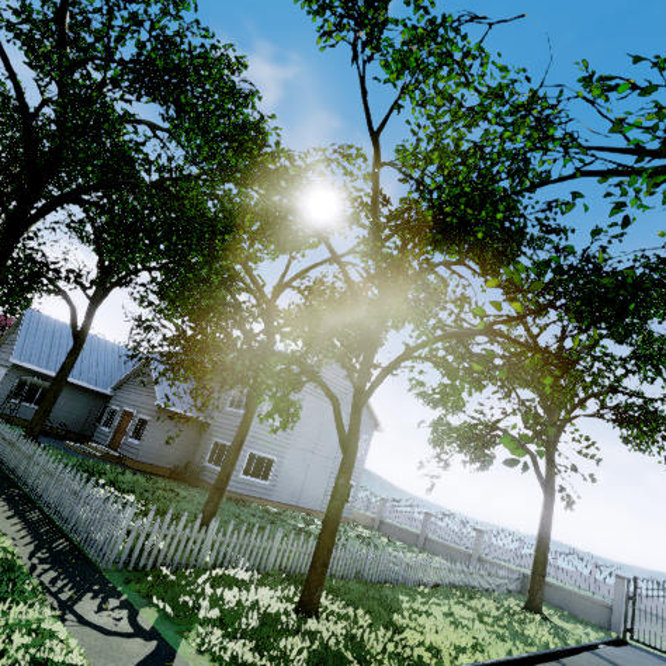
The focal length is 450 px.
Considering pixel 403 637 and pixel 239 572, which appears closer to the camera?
pixel 403 637

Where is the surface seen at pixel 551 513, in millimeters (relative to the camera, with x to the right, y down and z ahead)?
(9313, 7649, 19106)

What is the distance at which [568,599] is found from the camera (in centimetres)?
2129

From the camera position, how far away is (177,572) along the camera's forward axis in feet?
30.3

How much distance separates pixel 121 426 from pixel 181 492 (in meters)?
8.42

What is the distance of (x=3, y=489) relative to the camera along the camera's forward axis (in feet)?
38.4

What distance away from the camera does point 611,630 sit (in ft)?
64.8

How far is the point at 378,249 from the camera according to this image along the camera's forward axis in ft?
27.5

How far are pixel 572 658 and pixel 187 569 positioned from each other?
1173cm

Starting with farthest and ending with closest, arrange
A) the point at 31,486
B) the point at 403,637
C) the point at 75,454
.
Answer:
the point at 75,454 → the point at 31,486 → the point at 403,637

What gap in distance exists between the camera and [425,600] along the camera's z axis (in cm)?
1401

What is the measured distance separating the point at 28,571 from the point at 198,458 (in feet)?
59.6

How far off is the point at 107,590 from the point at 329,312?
7949 mm

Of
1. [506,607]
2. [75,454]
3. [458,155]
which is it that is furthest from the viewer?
[75,454]

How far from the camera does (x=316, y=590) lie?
29.8 feet

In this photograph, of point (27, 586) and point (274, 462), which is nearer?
point (27, 586)

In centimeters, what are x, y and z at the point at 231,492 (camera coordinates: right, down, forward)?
(-495, 780, 2251)

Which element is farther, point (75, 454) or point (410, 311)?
point (75, 454)

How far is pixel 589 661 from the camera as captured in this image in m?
13.6

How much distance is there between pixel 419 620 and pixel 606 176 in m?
11.0

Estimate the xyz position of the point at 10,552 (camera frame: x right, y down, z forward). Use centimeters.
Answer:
(-544, 371, 792)

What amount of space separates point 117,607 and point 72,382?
24.7m

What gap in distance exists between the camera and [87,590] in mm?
7380
